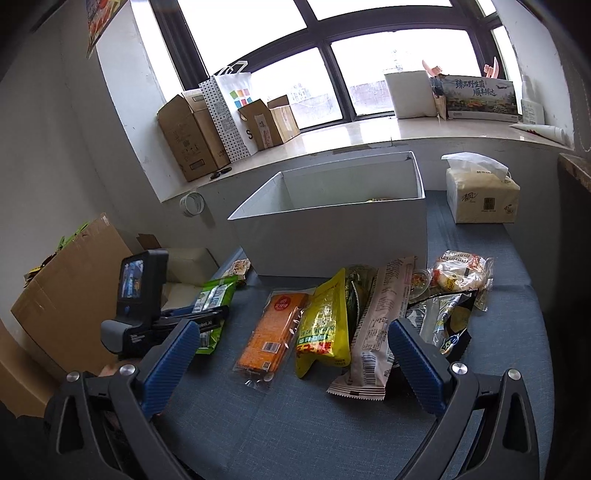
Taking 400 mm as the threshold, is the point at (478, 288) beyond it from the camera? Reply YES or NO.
NO.

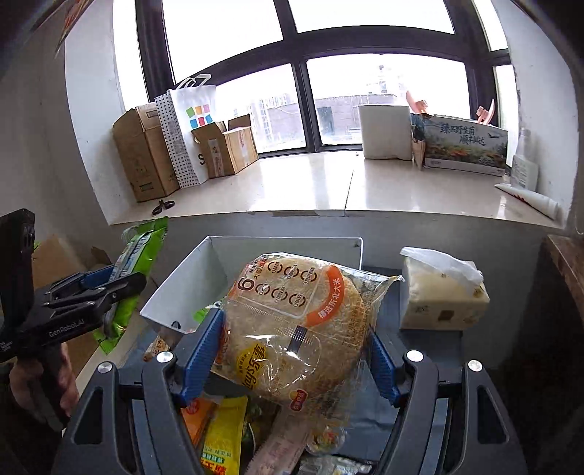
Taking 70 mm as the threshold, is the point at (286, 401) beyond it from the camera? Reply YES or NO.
YES.

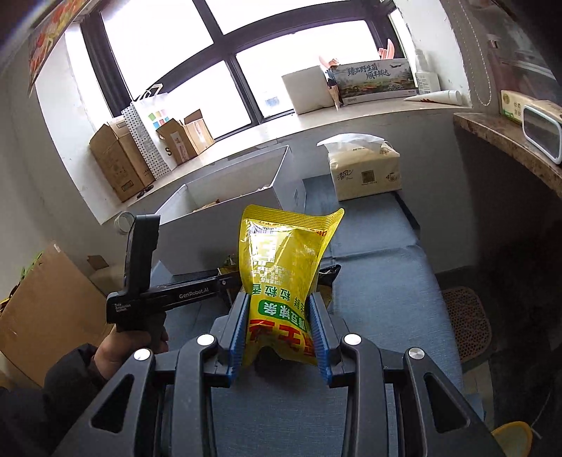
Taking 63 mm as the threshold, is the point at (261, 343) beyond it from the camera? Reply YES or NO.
YES.

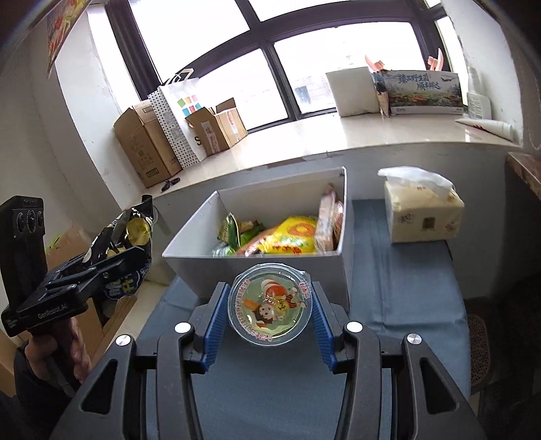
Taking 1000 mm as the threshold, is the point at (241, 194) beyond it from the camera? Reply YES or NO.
NO.

